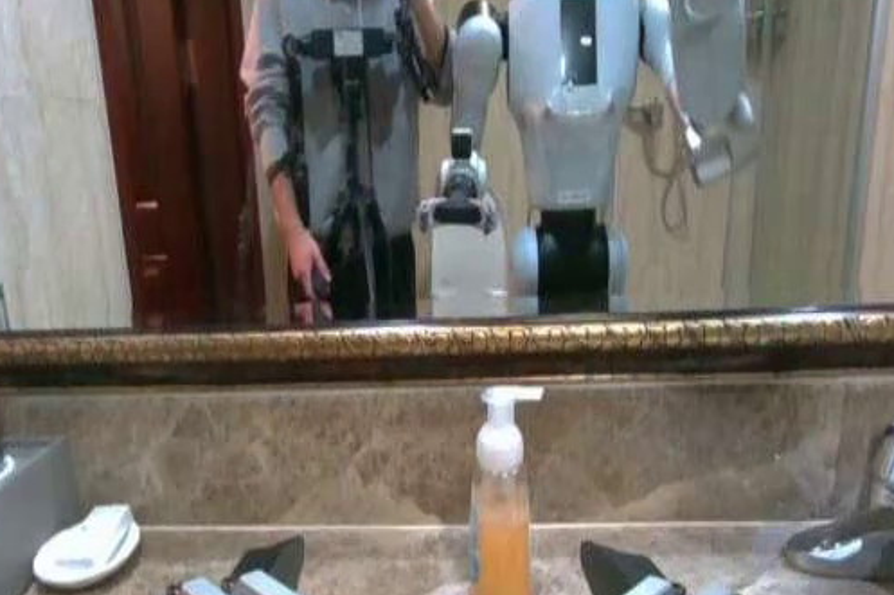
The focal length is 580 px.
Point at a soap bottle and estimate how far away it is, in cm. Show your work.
Position in the image: (500, 509)
Opposite edges: (472, 501), (528, 504)
Span in pixels = √((528 − 472)² + (504 − 501)²) = 56 px
True span ≈ 4.0 cm
Distance from the camera = focal length × true span / span in pixels = 580 × 4.0 / 56 = 41.4 cm
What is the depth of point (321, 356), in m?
0.499
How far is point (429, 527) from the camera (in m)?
0.519
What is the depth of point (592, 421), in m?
0.498
